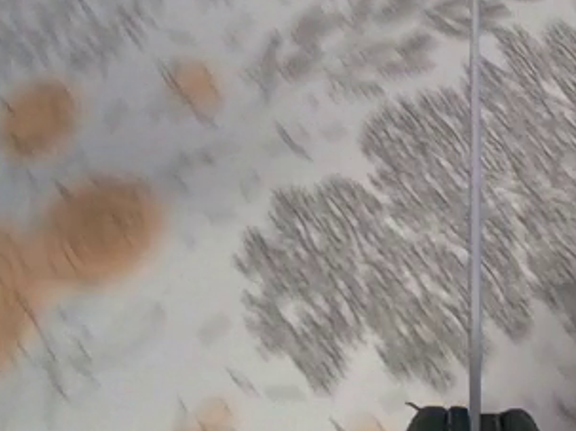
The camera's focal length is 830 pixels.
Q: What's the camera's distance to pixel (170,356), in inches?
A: About 9.5 in from the camera.
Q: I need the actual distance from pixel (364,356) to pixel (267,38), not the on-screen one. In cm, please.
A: 10.1 cm
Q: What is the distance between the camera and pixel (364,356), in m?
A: The depth is 0.237 m.
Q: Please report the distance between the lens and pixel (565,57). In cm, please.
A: 25.1 cm or so.
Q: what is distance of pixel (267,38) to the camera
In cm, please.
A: Somewhere near 25.8 cm.
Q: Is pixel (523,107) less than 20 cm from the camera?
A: no
